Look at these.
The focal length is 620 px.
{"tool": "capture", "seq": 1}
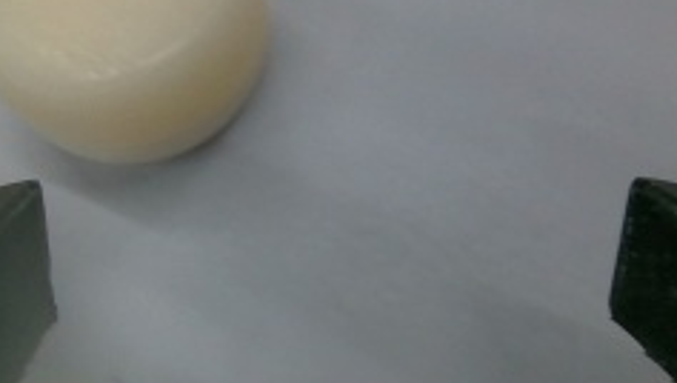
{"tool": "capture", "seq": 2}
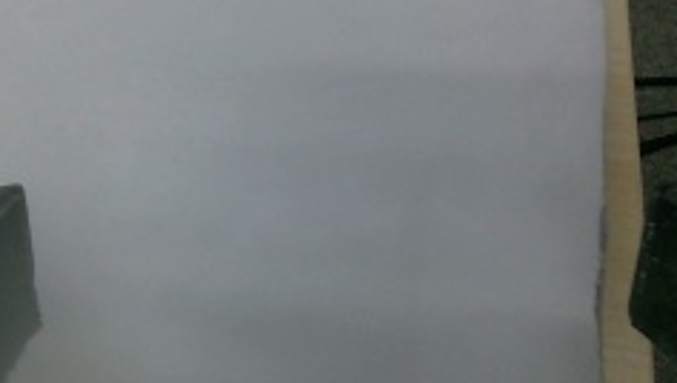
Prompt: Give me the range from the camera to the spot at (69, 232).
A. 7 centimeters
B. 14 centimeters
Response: B

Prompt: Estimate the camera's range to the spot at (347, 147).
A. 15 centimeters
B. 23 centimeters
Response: A

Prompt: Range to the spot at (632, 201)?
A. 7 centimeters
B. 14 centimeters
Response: B

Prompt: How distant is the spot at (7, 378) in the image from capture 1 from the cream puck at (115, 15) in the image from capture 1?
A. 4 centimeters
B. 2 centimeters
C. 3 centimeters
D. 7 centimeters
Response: D

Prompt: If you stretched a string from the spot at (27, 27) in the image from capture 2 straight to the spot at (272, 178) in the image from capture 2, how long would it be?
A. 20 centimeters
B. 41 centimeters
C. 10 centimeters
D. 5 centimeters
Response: C

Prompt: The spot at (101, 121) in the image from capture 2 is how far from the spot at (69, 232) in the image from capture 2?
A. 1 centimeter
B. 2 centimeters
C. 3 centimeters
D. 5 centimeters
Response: C

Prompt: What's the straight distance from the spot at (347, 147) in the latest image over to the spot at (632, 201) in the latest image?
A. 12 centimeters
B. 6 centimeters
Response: B

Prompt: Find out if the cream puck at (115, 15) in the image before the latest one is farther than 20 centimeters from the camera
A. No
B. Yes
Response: A

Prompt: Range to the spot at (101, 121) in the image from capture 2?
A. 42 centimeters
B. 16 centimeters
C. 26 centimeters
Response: B

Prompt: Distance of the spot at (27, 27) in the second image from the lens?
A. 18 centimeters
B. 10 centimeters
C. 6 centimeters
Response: A

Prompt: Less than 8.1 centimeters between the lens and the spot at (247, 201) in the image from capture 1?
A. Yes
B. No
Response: B

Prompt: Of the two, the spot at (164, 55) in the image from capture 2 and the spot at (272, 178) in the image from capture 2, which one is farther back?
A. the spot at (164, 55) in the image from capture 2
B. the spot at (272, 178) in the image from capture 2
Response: A

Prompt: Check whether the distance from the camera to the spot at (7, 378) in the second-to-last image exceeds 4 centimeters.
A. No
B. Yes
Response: B

